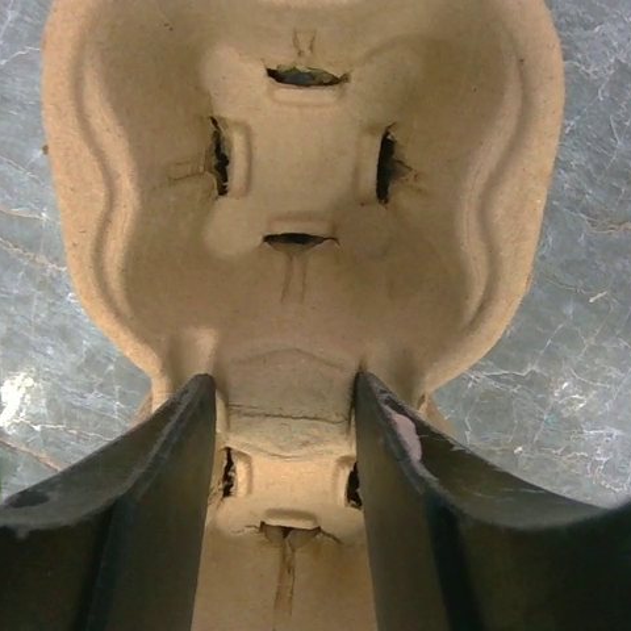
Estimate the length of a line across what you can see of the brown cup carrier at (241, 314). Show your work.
Real size: about 9.7 cm
Opposite edges: (90, 314), (512, 314)
Size in pixels = 512 - 90 = 422 px
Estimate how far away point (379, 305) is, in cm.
14.6
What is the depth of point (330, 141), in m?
0.154
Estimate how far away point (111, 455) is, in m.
0.094
